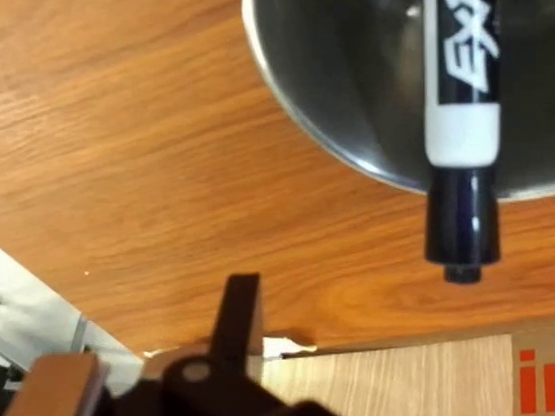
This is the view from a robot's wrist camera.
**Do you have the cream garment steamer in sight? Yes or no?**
no

**Estimate depth: point (114, 3). [cm]**
25.0 cm

**Give the pixel coordinates of the pot.**
(334, 59)

**does the camera sit more than 80 cm from point (345, 281)
Yes or no?**
no

